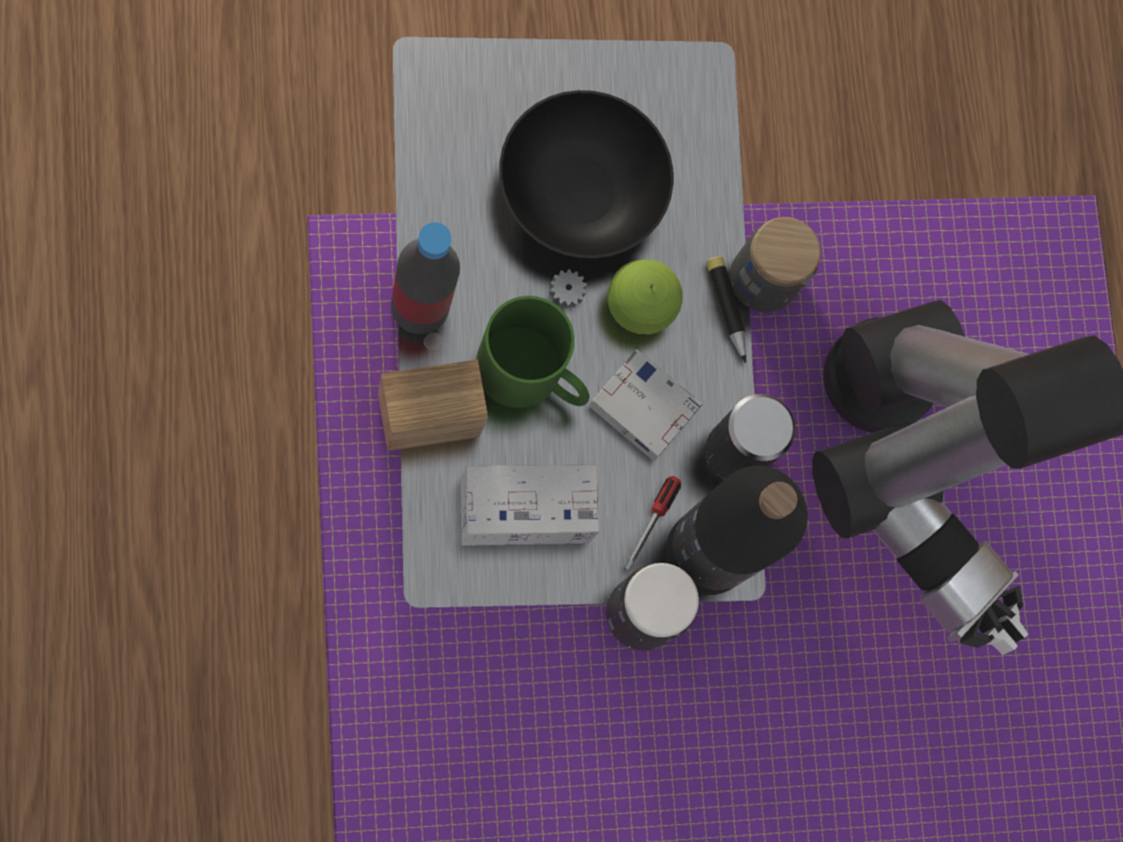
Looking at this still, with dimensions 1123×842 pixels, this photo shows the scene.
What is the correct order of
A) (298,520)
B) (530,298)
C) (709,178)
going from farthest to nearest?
(298,520), (709,178), (530,298)

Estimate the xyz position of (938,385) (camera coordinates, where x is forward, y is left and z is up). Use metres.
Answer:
(1.838, -0.345, 0.032)

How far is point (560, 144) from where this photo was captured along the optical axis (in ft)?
6.847

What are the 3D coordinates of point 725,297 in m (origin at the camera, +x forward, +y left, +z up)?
(2.065, -0.169, 0.127)

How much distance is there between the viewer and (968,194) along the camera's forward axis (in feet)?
10.251

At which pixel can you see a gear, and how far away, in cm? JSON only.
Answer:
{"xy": [570, 283], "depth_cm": 205.0}

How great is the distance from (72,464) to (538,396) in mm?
1103

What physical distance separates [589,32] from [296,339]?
666 mm

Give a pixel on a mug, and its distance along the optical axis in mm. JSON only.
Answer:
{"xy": [528, 354], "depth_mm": 2040}

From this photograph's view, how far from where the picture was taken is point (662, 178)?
6.754ft

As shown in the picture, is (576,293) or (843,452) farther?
(576,293)

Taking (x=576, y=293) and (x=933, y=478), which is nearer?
(x=933, y=478)

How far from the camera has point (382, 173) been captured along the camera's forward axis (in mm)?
3011

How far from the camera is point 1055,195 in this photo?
10.312 feet

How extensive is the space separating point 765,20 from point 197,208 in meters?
0.931

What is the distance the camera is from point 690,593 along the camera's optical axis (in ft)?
6.209

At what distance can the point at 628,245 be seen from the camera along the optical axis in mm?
2026

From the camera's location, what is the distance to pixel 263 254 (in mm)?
2961

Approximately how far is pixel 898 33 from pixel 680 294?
1310mm
